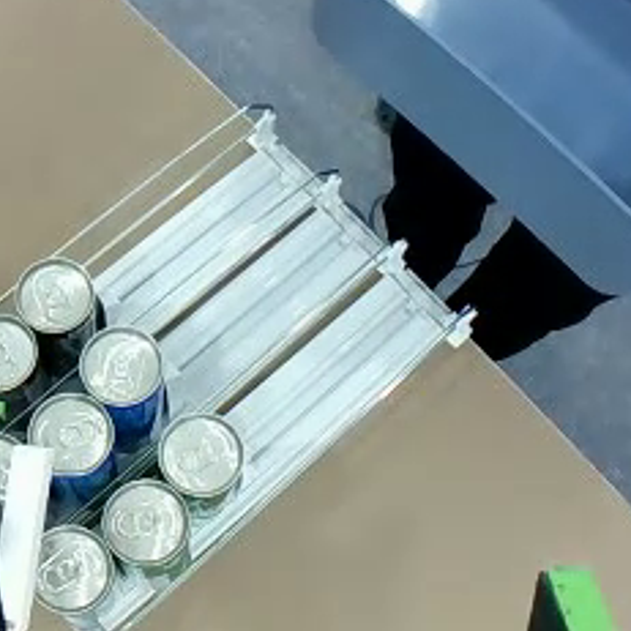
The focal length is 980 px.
Operator: Which object lies further away from the lens, the can seen at (146, 520) or the rack seen at (285, 315)?
Robot: rack
Operator: Tell me if the can seen at (146, 520) would slide into a 10 cm opening without touching the sides. Answer yes or no.
Robot: Yes.
